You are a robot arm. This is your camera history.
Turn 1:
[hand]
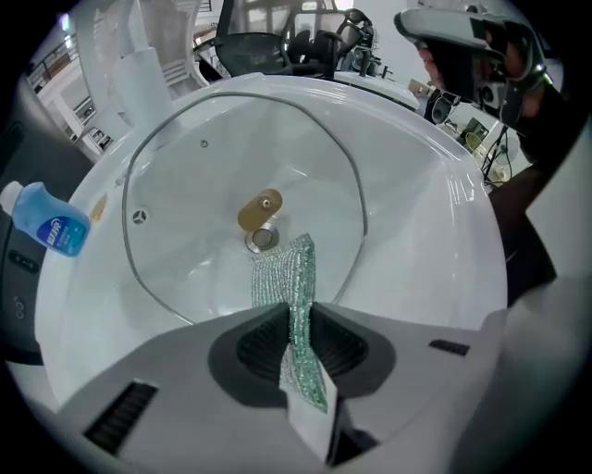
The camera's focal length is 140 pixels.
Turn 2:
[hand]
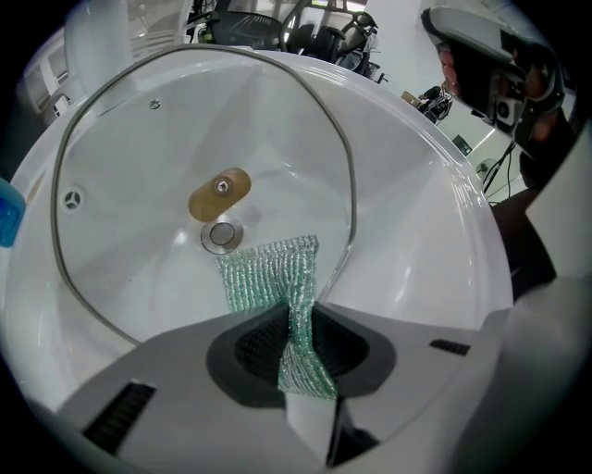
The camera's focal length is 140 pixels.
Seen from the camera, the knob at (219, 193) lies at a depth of 114 mm.
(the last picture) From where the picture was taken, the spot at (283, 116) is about 179 mm away.
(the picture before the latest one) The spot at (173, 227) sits 156 mm from the camera.
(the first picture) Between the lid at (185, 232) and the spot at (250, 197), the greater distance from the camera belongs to the spot at (250, 197).
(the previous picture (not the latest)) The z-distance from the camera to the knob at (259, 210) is 171 mm.
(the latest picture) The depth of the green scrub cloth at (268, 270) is 110 mm.
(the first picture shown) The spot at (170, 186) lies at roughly 132 mm from the camera.
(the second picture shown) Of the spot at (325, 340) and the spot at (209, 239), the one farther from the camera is the spot at (209, 239).
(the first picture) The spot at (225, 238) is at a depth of 229 mm.
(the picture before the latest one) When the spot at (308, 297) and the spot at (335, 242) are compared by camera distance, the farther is the spot at (335, 242).
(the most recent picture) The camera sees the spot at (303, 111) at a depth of 162 mm.
